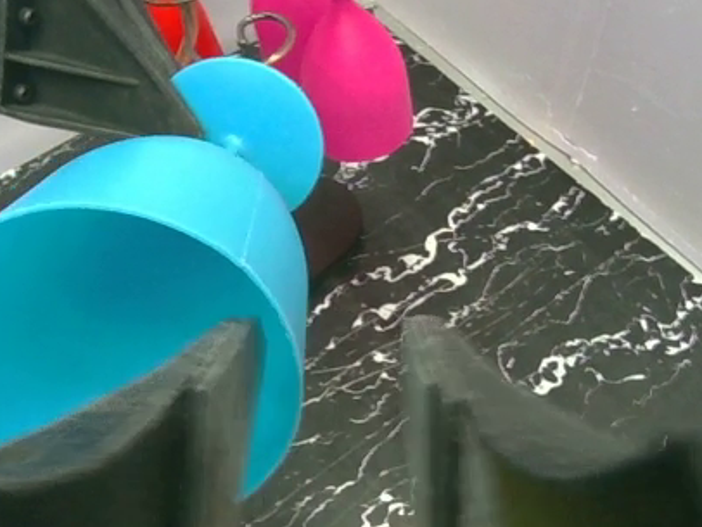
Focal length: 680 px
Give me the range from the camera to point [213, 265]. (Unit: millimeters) Approx. 209mm.
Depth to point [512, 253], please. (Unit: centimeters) Approx. 67.4cm.
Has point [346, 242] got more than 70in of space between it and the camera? No.
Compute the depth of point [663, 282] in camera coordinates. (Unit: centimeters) Approx. 64.2cm.
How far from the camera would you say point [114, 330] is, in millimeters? Approx. 199mm.
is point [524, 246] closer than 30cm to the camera No.
